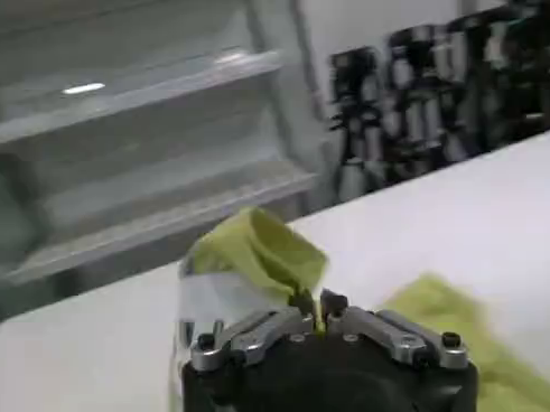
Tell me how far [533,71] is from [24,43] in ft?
5.977

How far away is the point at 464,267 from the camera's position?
0.439 metres

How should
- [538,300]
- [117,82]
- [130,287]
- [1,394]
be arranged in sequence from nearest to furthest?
[538,300]
[1,394]
[130,287]
[117,82]

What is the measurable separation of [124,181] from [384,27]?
132.5cm

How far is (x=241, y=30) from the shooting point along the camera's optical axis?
54.92 inches

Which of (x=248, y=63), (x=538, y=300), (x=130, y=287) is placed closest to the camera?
(x=538, y=300)

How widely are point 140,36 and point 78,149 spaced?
1.487 ft

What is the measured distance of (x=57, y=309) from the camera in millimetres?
613

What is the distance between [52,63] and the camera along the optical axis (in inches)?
50.35

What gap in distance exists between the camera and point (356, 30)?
1.655 metres

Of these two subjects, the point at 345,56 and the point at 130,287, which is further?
the point at 345,56

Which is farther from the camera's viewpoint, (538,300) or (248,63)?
(248,63)

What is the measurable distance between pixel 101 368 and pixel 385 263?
37.6 cm

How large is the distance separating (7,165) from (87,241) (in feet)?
1.374

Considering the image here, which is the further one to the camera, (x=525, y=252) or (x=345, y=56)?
(x=345, y=56)

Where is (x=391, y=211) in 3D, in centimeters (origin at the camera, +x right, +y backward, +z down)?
(20.2, -63.0, 0.9)

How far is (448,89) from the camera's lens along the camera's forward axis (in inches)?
57.63

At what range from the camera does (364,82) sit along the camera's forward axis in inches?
47.32

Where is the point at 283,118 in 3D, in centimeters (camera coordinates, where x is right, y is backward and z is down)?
(3.6, -138.7, -32.8)

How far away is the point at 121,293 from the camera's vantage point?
611 mm

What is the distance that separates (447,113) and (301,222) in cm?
110.1

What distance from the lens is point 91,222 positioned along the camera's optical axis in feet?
4.321

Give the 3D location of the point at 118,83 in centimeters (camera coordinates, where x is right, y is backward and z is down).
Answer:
(-55.3, -134.1, -43.4)
